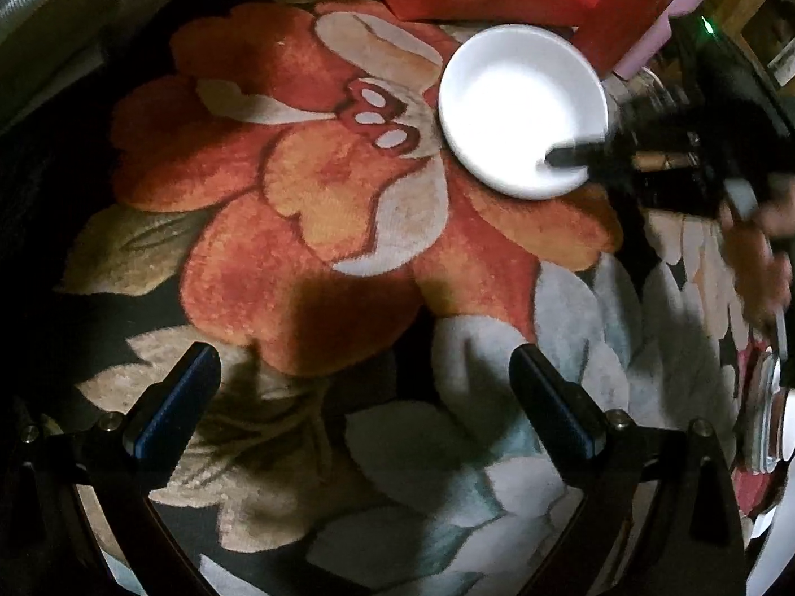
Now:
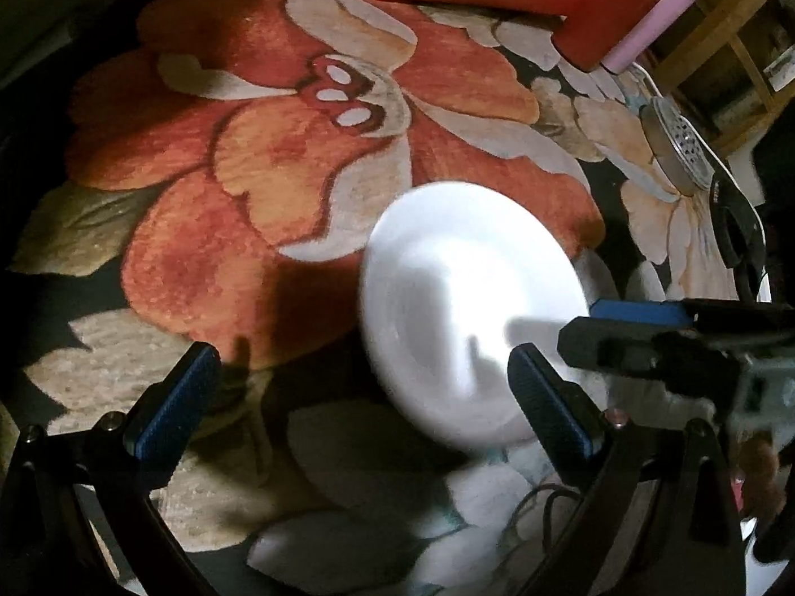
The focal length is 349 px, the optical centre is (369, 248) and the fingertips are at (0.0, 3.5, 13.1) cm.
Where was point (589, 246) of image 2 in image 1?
[609, 250]
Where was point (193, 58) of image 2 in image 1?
[233, 84]
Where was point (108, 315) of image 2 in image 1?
[167, 332]
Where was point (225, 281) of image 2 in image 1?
[283, 297]
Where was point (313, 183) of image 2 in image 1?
[359, 203]
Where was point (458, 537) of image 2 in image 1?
[497, 525]
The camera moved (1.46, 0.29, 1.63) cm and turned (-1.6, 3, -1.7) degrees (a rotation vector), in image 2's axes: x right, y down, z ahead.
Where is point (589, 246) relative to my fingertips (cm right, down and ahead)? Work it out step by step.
Match in image 1: (609, 250)
Lens distortion: too large to triangulate
Estimated depth ≈ 22.1 cm
Right of the camera ≈ 16.3 cm
Down from the camera ≈ -0.2 cm
From the fingertips = (right, down, depth) − fingertips = (16.3, -0.2, 22.1) − (0.0, 3.5, 13.1) = (16.3, -3.7, 9.0) cm
Is that point where the fingertips would close? no
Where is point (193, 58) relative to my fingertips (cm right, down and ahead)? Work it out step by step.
Match in image 1: (233, 84)
Lens distortion: too large to triangulate
Estimated depth ≈ 18.5 cm
Right of the camera ≈ -11.6 cm
Down from the camera ≈ -12.6 cm
From the fingertips = (right, down, depth) − fingertips = (-11.6, -12.6, 18.5) − (0.0, 3.5, 13.1) = (-11.6, -16.1, 5.4) cm
Is that point where the fingertips would close? no
